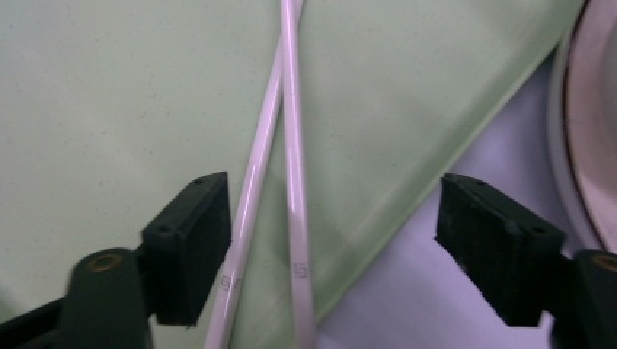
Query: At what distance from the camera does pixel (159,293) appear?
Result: approx. 6.6 centimetres
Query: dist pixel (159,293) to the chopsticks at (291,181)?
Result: approx. 6.6 centimetres
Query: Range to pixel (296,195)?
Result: approx. 12.3 centimetres
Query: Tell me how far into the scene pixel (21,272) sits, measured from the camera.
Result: approx. 12.2 centimetres
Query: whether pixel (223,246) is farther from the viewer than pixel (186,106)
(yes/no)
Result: no
